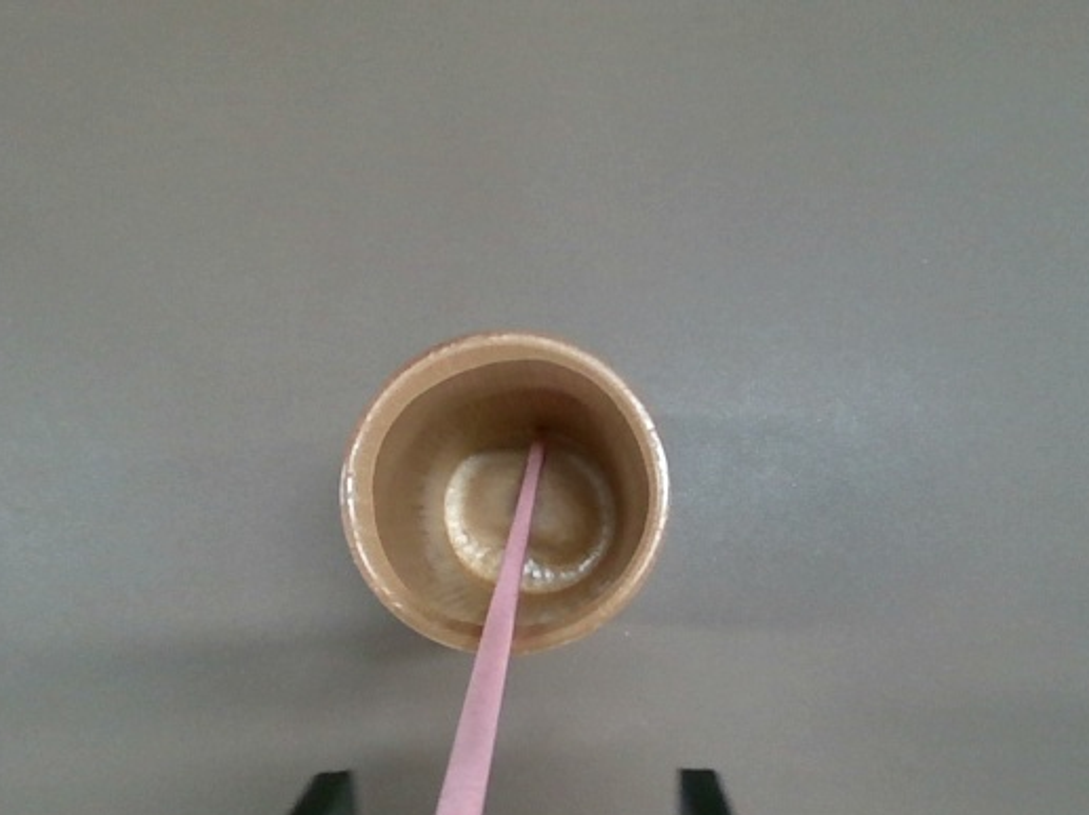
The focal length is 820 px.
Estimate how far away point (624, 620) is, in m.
0.32
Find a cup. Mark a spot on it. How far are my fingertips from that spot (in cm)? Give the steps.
Where the fingertips would meet: at (515, 805), depth: about 16.4 cm
Cup: at (637, 552), depth: about 20.2 cm
Ahead = object depth - fingertip depth = 20.2 - 16.4 = 3.8 cm
Right of the fingertips: about 2.8 cm
Down from the fingertips: about -4.9 cm
Straight-line distance = sqrt(ahead^2 + right^2 + down^2) = sqrt(3.8^2 + 2.8^2 + (-4.9)^2) = 6.8 cm
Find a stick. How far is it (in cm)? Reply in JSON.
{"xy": [481, 704], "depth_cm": 15.1}
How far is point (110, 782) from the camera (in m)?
0.32
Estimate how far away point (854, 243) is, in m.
0.33
